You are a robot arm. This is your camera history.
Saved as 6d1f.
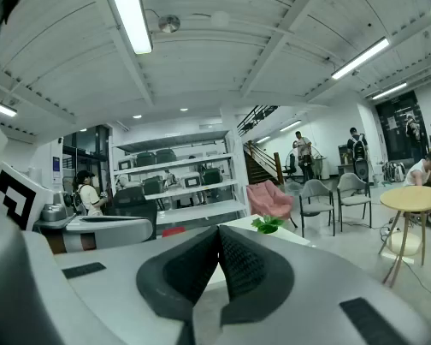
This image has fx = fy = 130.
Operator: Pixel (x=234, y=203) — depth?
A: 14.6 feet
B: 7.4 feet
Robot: B: 7.4 feet
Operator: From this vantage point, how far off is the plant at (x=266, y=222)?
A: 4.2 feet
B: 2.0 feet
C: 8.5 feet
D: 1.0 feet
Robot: B: 2.0 feet
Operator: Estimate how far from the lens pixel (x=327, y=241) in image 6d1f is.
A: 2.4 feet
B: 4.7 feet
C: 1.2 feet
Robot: B: 4.7 feet
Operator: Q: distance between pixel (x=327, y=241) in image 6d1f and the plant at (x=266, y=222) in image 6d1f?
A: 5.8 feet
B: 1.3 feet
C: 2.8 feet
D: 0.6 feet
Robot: A: 5.8 feet
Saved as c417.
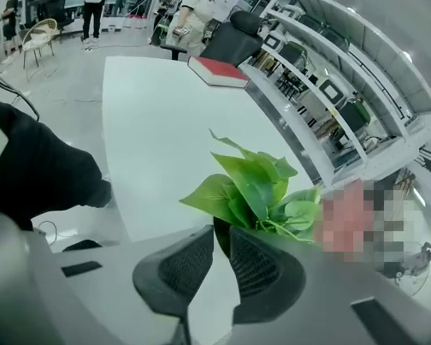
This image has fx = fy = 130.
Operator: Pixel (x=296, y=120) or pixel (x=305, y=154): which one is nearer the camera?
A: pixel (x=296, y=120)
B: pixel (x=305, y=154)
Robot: A: pixel (x=296, y=120)
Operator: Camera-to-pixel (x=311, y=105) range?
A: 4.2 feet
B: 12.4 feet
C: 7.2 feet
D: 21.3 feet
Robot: C: 7.2 feet
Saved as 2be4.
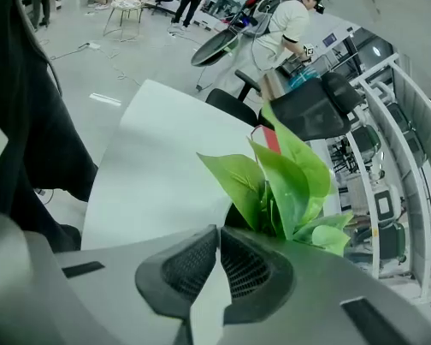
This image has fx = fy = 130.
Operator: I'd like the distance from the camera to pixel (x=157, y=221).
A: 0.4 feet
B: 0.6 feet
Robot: B: 0.6 feet
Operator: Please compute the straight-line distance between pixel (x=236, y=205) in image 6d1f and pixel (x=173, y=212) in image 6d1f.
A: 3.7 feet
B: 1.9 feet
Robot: A: 3.7 feet
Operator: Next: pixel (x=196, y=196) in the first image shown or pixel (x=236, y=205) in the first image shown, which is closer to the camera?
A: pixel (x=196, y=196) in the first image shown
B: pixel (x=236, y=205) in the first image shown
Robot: B: pixel (x=236, y=205) in the first image shown
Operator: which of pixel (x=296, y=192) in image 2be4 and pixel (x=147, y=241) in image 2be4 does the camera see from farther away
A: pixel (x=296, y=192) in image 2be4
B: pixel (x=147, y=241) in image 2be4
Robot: B: pixel (x=147, y=241) in image 2be4
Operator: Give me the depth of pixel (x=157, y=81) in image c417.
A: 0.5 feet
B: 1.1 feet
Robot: B: 1.1 feet
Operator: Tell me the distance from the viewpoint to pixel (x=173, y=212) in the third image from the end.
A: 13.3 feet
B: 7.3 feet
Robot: B: 7.3 feet
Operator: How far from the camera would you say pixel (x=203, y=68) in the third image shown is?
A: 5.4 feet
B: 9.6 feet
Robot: A: 5.4 feet
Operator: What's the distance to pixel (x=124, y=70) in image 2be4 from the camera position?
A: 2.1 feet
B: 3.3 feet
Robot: B: 3.3 feet
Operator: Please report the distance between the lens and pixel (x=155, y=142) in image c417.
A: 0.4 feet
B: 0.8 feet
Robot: B: 0.8 feet
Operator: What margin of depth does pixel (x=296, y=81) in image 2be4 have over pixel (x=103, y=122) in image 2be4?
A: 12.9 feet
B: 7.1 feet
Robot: B: 7.1 feet
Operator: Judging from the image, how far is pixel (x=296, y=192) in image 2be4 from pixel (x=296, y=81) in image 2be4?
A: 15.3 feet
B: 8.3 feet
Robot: A: 15.3 feet
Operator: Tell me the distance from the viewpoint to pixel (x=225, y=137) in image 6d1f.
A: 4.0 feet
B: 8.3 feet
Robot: B: 8.3 feet
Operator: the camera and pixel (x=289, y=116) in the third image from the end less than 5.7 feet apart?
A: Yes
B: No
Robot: B: No
